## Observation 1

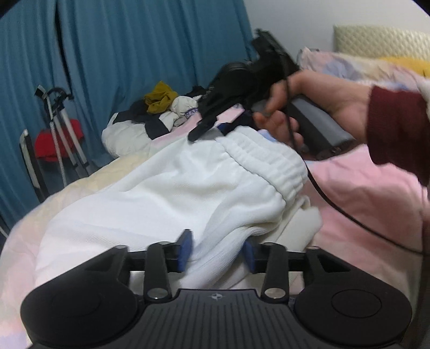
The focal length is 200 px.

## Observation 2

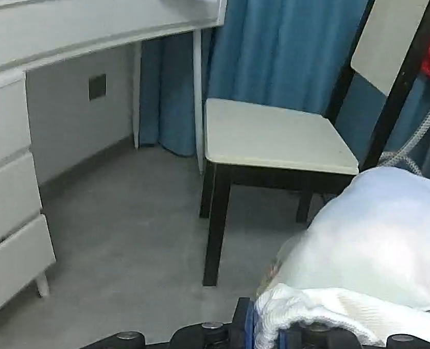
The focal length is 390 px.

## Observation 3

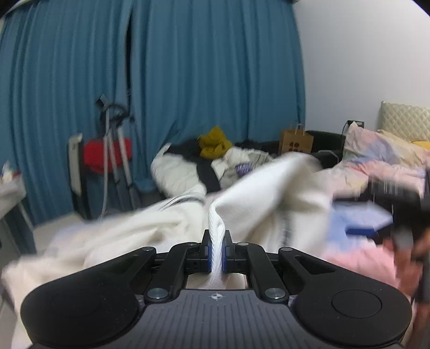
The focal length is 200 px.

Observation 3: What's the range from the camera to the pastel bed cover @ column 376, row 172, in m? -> around 0.857 meters
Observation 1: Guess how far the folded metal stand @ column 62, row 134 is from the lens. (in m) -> around 1.018 meters
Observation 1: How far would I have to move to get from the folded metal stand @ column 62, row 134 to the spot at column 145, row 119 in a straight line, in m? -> around 0.604 meters
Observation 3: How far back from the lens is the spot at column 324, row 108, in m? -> around 1.761 meters
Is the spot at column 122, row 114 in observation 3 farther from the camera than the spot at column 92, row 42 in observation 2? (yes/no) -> yes
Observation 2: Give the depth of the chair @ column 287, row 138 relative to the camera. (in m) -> around 1.074 meters
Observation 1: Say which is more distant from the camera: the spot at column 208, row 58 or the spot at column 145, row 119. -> the spot at column 208, row 58
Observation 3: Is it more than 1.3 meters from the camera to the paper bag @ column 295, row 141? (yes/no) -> yes
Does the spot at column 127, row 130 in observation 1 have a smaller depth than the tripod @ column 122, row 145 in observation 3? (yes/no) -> yes
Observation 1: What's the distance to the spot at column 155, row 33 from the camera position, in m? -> around 1.236 meters
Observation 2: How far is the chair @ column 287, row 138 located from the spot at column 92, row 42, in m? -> around 0.593 meters
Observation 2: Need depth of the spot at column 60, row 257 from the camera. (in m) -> around 1.252 meters
